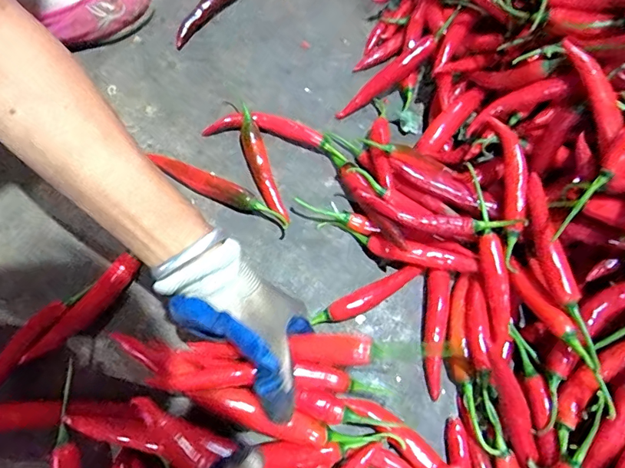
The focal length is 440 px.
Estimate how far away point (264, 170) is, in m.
0.43
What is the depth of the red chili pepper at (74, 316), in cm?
38.2
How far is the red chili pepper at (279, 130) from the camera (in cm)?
45.3
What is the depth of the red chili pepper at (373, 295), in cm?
40.0
